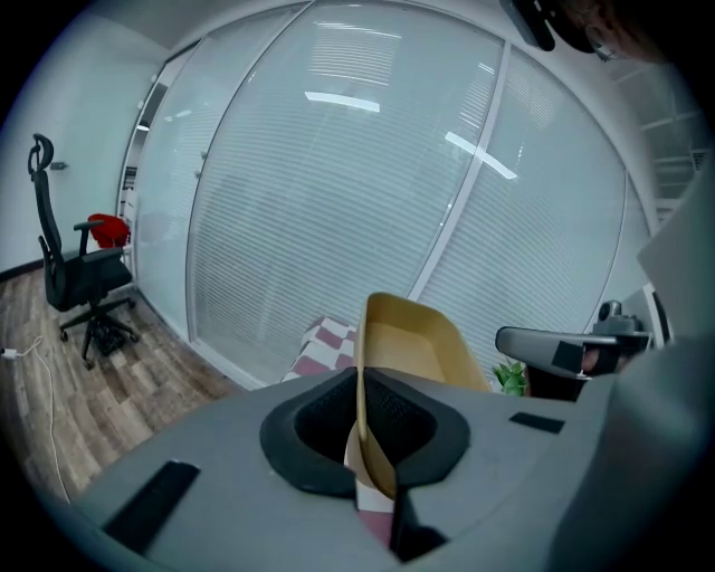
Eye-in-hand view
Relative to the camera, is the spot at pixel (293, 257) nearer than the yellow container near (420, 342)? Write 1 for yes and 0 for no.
0

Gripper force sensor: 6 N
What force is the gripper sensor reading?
The gripper force sensor reads 6 N.

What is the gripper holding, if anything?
A yellowish tray or container

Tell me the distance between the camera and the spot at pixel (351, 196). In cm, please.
51.4 centimetres.

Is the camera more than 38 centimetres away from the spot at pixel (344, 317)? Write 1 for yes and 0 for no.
1

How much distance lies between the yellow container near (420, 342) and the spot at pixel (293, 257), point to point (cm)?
approx 54.7 centimetres

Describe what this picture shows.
A gripper holds a yellowish container over a checkered surface in an office with glass partition walls, a wheeled chair and a wood-look floor.

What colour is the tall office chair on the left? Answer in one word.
Black

